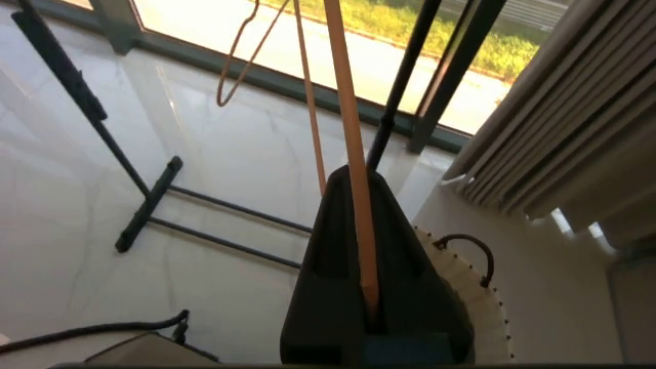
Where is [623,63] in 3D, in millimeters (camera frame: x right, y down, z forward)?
(711, -288, 785)

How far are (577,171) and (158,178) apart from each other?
141.5cm

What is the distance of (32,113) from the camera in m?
1.159

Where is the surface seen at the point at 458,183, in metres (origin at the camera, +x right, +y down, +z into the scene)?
(0.524, 0.002, 1.317)

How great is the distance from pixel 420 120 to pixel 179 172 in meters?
0.915

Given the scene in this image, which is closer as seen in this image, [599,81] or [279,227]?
[599,81]

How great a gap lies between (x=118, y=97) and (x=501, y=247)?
1.583 metres

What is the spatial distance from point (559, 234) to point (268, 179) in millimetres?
1166

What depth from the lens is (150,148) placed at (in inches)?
47.87

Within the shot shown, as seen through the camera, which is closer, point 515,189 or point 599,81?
point 599,81

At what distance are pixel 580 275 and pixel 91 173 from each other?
5.929 feet

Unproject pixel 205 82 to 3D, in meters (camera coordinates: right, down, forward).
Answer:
(-0.507, -0.421, 1.373)

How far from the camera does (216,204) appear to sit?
1.166 metres

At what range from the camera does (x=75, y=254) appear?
1009 mm

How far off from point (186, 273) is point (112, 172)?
0.443m

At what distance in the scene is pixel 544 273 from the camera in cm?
122.9

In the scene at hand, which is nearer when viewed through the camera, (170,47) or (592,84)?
(592,84)

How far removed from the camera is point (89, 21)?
1.340 meters

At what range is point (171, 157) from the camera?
3.995 feet

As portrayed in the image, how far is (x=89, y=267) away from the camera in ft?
3.317

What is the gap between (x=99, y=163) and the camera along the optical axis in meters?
1.121
